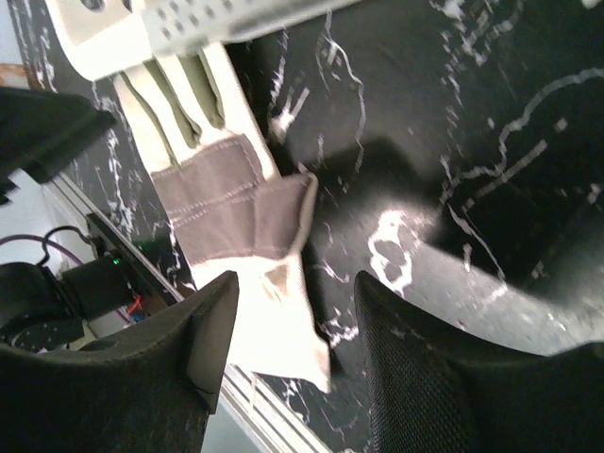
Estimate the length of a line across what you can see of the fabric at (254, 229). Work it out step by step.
Real size ≈ 21.3 cm
Edge pixels: (184, 64), (324, 390)
Apparent size = sqrt((324 - 184)^2 + (390 - 64)^2) = 355 px
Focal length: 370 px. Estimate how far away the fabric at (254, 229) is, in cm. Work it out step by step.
Depth = focal length * real size / apparent size = 370 * 21.3 / 355 = 22.2 cm
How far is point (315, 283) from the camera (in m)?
0.218
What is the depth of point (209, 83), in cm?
20.7
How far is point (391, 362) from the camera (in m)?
0.098
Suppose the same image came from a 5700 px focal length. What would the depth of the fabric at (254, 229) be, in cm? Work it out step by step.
Depth = focal length * real size / apparent size = 5700 * 21.3 / 355 = 342.0 cm
